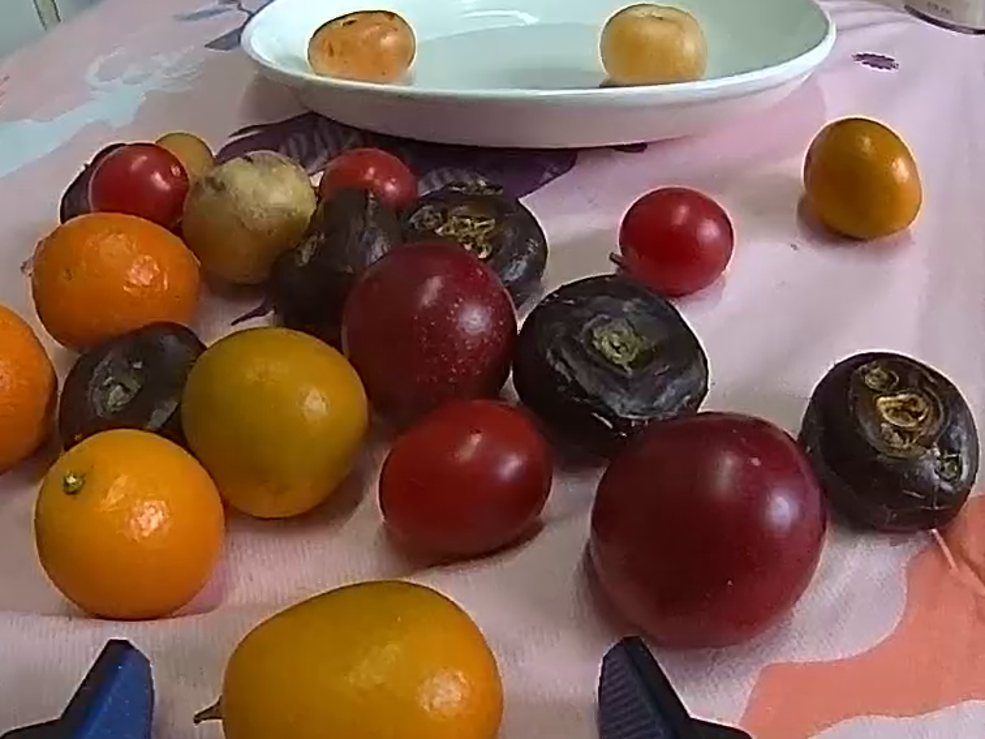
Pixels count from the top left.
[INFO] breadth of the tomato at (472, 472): 0.031 metres
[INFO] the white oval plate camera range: 0.365 metres
